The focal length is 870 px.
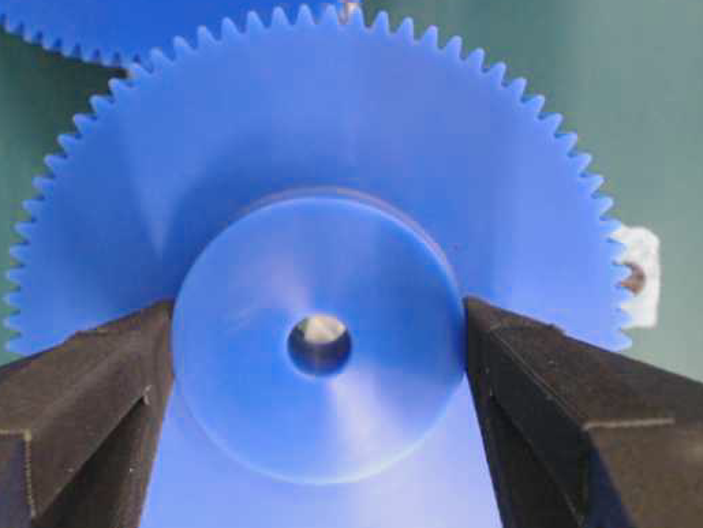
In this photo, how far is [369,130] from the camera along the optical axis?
0.512 ft

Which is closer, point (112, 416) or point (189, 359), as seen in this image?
point (112, 416)

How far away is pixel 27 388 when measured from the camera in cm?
10.9

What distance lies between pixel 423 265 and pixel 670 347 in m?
0.153

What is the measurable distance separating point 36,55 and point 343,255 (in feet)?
0.494

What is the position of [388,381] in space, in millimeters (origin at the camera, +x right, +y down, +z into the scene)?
(6, 21, 153)

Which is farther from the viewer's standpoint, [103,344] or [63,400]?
[103,344]

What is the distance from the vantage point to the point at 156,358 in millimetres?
145

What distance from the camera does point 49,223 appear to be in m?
0.159

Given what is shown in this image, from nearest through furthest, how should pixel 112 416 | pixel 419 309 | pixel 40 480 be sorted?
pixel 40 480 < pixel 112 416 < pixel 419 309

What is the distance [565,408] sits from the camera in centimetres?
10.0

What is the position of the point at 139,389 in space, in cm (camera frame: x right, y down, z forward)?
(-3.3, 2.0, 13.7)

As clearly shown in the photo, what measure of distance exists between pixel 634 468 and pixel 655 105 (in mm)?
189

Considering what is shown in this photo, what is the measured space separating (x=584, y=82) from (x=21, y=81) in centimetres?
16.4

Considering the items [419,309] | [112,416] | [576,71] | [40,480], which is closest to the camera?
[40,480]

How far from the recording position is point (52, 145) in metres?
0.258

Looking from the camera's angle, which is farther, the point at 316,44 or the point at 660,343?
the point at 660,343

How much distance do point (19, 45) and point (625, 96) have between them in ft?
0.578

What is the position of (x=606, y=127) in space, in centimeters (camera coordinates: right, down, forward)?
(7.5, -4.0, 25.5)

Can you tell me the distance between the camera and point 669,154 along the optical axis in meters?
0.257

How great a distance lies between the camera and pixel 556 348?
126mm

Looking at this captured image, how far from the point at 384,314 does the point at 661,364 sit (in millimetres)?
154

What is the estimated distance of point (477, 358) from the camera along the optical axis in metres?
0.147
